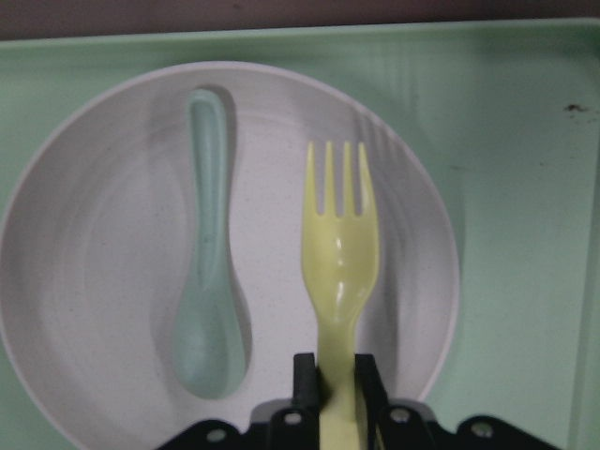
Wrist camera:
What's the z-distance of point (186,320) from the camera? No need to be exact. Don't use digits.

twenty-one centimetres

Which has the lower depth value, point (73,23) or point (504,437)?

point (504,437)

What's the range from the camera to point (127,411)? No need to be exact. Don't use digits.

twenty-two centimetres

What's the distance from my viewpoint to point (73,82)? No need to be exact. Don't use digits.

nineteen centimetres

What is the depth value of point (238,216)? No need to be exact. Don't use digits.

twenty centimetres

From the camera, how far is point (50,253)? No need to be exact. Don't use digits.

nineteen centimetres

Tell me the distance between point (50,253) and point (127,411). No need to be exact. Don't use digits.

nine centimetres

